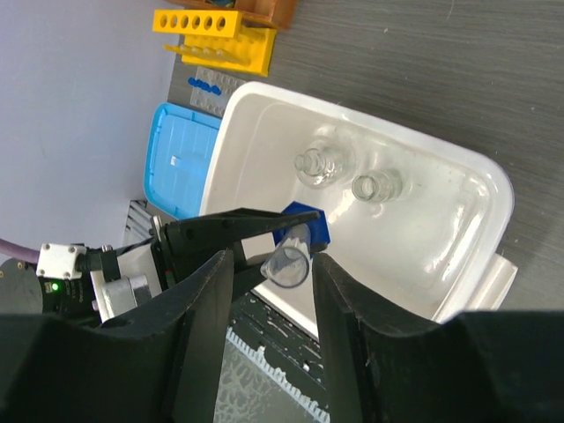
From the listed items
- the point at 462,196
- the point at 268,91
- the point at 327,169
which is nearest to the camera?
the point at 268,91

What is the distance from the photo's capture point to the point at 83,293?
0.24 m

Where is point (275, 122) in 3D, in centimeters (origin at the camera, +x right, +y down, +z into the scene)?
(-0.3, -13.0, 48.0)

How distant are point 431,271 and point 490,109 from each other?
218 millimetres

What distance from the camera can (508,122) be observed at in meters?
0.40

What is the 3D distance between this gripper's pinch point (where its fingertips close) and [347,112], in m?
0.23

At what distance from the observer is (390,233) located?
19.74 inches

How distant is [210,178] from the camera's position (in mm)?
463

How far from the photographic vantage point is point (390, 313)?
7.8 centimetres

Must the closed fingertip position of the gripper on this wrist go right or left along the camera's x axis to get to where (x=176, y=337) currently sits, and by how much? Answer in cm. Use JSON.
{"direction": "left", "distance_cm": 1.7}

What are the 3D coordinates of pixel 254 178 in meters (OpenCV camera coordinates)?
(-0.034, -0.055, 0.514)

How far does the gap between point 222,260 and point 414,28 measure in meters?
0.47

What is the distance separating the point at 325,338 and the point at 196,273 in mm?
45

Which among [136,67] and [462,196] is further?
[136,67]

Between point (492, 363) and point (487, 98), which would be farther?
point (487, 98)

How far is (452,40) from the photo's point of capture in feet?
1.42

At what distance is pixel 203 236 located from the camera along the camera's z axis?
0.806 feet

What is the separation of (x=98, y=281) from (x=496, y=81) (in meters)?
0.46

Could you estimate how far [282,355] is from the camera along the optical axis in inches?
25.24

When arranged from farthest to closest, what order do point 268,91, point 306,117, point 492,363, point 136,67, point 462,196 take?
point 136,67 → point 306,117 → point 462,196 → point 268,91 → point 492,363

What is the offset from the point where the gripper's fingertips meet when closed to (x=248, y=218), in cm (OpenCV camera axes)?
(-2.0, -1.6, 11.7)

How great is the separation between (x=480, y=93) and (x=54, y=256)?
47.0 cm

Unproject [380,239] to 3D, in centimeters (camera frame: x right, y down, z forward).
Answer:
(15.2, 3.5, 51.1)

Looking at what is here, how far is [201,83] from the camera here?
23.42 inches

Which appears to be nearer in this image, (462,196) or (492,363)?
(492,363)

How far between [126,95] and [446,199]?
2.308ft

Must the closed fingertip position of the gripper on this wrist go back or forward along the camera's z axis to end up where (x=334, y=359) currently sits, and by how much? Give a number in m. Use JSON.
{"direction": "back", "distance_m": 0.057}
